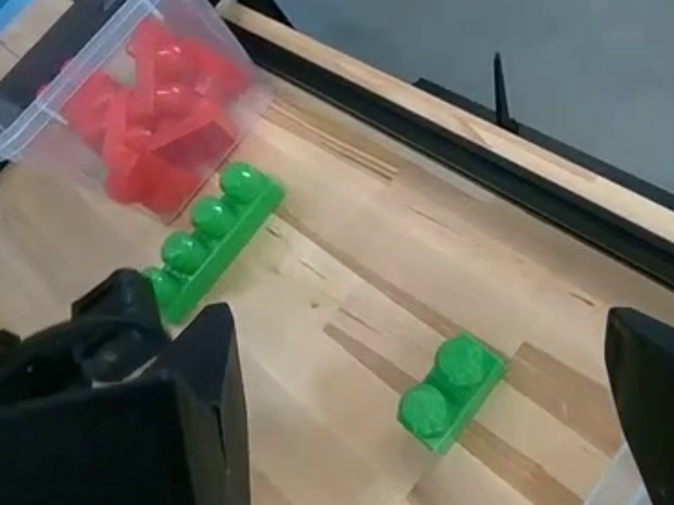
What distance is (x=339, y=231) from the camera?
43.1 centimetres

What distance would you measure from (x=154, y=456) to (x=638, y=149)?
4.480 feet

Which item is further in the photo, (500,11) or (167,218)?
(500,11)

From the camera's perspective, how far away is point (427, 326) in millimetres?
373

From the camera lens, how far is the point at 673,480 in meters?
0.079

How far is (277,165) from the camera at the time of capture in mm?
481

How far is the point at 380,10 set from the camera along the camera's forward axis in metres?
1.725

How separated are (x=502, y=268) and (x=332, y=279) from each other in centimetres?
11.9

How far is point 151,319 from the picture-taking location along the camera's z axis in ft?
0.986

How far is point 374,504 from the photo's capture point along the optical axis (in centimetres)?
34.8

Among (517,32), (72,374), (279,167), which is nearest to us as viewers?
(72,374)

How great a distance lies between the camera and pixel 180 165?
0.483 meters

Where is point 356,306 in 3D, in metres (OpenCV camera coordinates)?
(0.014, 0.036, 0.402)

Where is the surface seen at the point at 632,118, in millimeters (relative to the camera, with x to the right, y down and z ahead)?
(669, -306, 1248)

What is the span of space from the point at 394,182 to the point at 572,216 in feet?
0.431

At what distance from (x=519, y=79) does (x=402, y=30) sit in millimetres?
408

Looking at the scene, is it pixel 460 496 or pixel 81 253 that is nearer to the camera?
pixel 460 496

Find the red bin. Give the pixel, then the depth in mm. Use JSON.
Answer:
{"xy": [46, 26], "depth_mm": 623}
